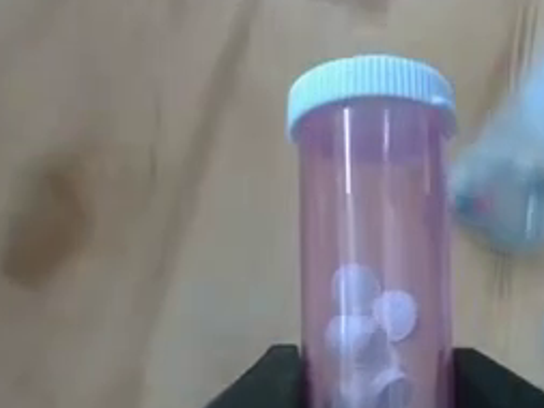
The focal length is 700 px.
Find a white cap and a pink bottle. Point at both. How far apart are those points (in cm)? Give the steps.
White cap: at (373, 74), depth: about 10.0 cm
Pink bottle: at (373, 123), depth: about 10.0 cm
Difference across the image: about 0.7 cm
Depth difference = 10.0 - 10.0 = 0.0 cm
Distance = sqrt(difference across the image^2 + depth difference^2) = sqrt(0.7^2 + 0.0^2) = 0.7 cm
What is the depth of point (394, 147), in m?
0.100
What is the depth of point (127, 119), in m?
0.182
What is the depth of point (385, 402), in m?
0.092
